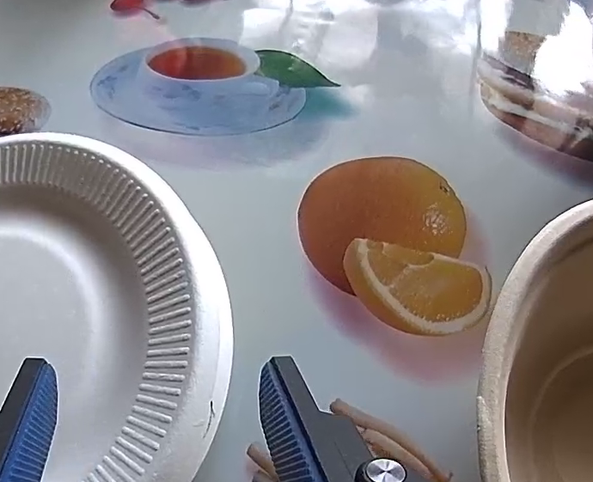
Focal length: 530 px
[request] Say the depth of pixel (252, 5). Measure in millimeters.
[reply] Its depth is about 275 mm.
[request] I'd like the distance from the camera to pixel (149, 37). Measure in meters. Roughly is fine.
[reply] 0.27 m or so.
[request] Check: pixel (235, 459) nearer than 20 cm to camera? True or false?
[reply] True
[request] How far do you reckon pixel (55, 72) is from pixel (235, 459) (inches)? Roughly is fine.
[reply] It comes to 9 in.
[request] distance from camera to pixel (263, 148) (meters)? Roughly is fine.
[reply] Depth: 0.22 m.
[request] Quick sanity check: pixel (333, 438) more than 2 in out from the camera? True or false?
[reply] True
